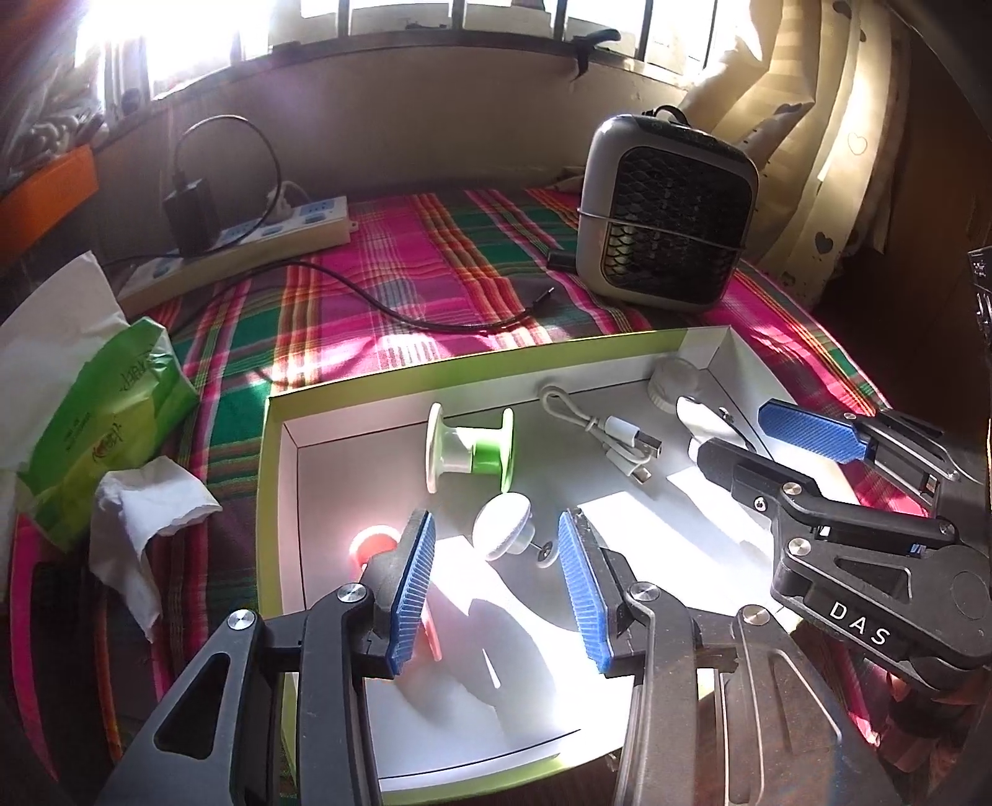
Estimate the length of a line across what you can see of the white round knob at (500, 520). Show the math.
Actual span ≈ 2.0 cm
Edges: (497, 495), (505, 553)
Span in pixels = √((505 - 497)² + (553 - 495)²) = 59 px
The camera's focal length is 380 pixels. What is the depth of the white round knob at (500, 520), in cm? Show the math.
Distance = focal length × actual span / span in pixels = 380 × 2.0 / 59 = 12.9 cm
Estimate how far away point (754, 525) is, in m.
0.148
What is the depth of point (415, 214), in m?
0.340
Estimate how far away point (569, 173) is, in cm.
44.1
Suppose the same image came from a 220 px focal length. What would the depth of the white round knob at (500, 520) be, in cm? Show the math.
Distance = focal length × actual span / span in pixels = 220 × 2.0 / 59 = 7.5 cm
